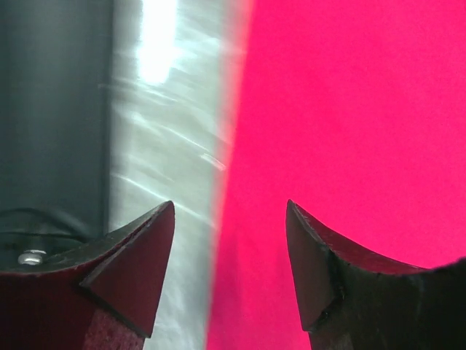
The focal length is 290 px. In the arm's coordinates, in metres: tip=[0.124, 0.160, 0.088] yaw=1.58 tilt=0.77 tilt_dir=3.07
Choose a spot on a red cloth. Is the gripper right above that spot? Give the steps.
Red cloth: pixel (352, 120)
Going straight down, the gripper lands at: (224, 186)
Offset right in the image: about 0.101 m
Offset up in the image: about 0.053 m
Image right, in the arm's axes = (cos(yaw), sin(yaw)) = (cos(1.58), sin(1.58)) = (-0.009, 1.000)
Image up, in the arm's axes = (-sin(yaw), cos(yaw)) = (-1.000, -0.009)
Move = offset right * image right + offset up * image up = 0.101 * (-0.009, 1.000) + 0.053 * (-1.000, -0.009) = (-0.054, 0.101) m
Goal = tip + move = (0.124, 0.160) + (-0.054, 0.101) = (0.070, 0.261) m
Length of the move = sqrt((-0.054)^2 + 0.101^2) = 0.115 m
Lined up (within 0.02 m)? 0.115 >= 0.02, so no
